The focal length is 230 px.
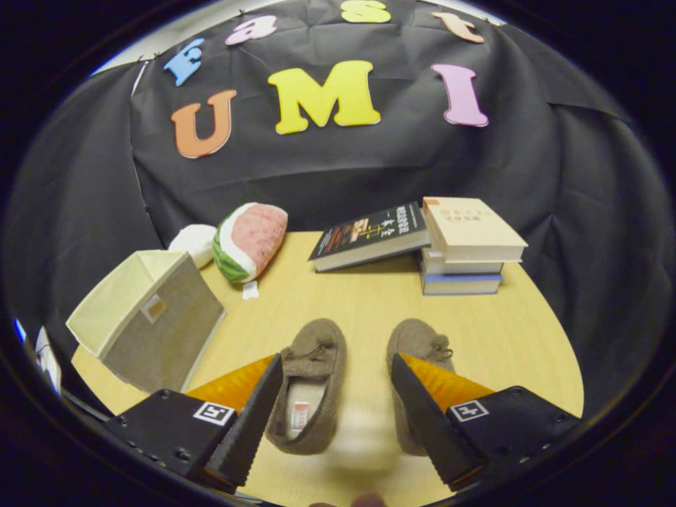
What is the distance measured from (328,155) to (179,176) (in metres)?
0.679

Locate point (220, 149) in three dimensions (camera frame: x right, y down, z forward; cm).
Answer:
(-45.7, -46.1, 69.9)

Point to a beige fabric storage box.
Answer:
(150, 317)

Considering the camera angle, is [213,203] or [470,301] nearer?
[470,301]

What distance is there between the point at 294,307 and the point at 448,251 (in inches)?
11.74

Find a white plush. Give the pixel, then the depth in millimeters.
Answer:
(194, 242), 543 millimeters

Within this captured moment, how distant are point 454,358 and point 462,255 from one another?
0.644 ft

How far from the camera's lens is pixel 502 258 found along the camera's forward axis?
329 millimetres

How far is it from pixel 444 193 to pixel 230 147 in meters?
0.803

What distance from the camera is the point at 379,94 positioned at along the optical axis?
54.5 centimetres

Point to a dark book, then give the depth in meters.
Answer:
[372, 236], 0.450 meters

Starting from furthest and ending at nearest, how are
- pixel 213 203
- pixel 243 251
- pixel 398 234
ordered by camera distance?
pixel 213 203 > pixel 243 251 > pixel 398 234

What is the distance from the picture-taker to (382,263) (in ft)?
1.676

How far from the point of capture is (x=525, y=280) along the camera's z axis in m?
0.374

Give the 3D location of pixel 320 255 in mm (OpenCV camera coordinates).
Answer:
(-37, 6, 487)

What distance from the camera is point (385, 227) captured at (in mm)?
460

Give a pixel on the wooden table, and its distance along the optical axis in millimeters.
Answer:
(505, 337), 265 millimeters

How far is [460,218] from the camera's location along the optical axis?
0.405 m

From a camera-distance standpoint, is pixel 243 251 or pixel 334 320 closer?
pixel 334 320

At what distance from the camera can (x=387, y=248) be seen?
43.1 centimetres

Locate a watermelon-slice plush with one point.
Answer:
[251, 241]

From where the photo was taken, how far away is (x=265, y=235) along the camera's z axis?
534mm
